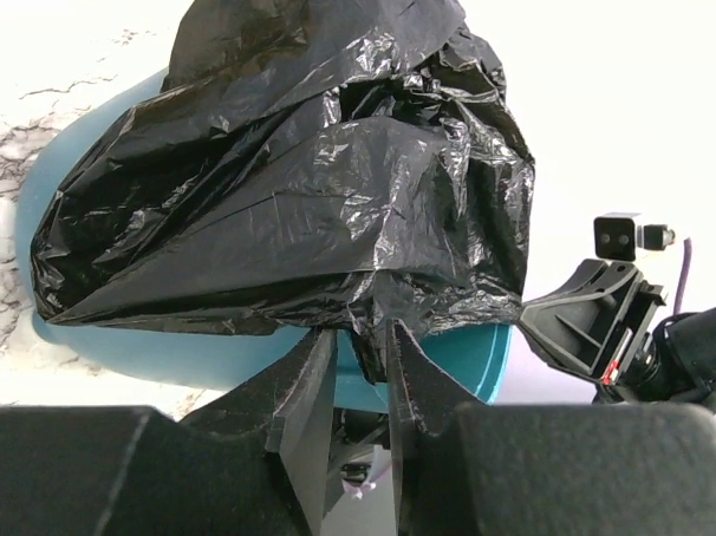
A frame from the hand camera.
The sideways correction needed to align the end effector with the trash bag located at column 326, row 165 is 10 millimetres to the left.
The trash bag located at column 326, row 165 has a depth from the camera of 136 millimetres.
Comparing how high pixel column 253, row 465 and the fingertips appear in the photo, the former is lower.
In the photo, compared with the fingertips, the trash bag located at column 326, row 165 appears higher.
